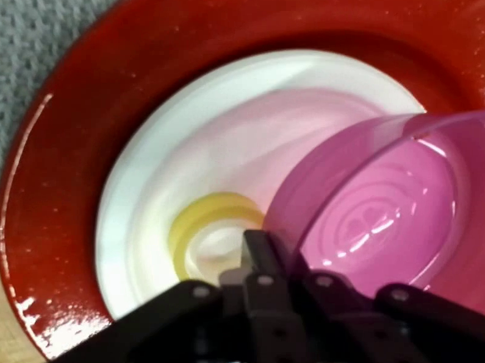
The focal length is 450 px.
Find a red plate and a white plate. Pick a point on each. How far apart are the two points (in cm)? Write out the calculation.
Red plate: at (61, 175), depth ≈ 16.9 cm
White plate: at (317, 67), depth ≈ 16.5 cm
Difference across the image ≈ 10.3 cm
Depth difference = 16.9 − 16.5 = 0.4 cm
Distance = √(difference across the image² + depth difference²) = √(10.3² + 0.4²) = 10.3 cm
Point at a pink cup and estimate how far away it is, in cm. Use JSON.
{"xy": [378, 198], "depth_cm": 18.7}
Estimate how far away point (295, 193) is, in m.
0.160
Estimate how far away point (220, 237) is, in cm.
19.9
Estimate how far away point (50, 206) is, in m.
0.175
